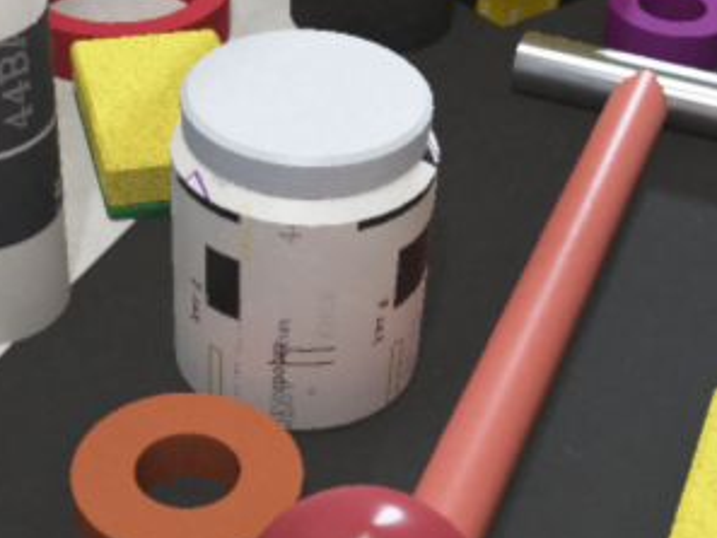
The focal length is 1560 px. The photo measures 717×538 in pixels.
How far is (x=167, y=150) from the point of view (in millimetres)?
587

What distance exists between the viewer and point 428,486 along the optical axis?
459 mm

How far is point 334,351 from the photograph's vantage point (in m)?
0.482

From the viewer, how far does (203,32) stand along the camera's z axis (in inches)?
25.90

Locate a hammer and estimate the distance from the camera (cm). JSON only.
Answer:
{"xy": [573, 247], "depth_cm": 55.4}

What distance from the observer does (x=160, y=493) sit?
48.2 centimetres
